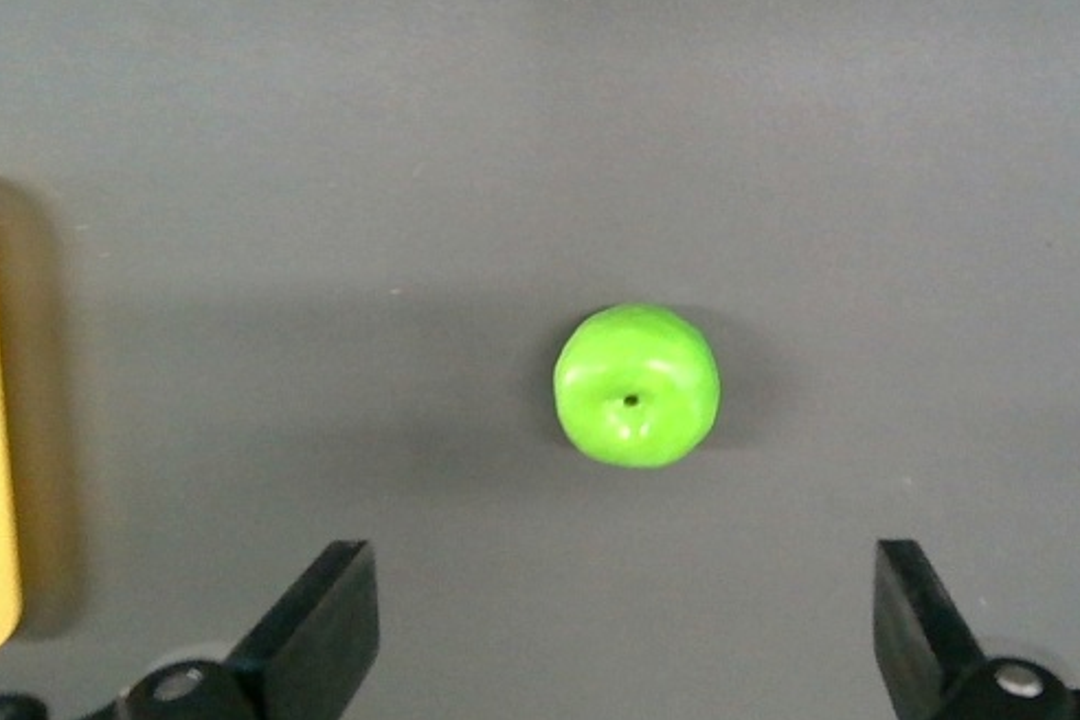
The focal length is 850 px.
- What is the distance between the camera and the apple at (637,378)?
(a) 38.5 cm (b) 21.1 cm
- a
- How wide is the apple at (637,378) where the fingers would close on it?
(a) 4.3 cm (b) 7.6 cm
- b
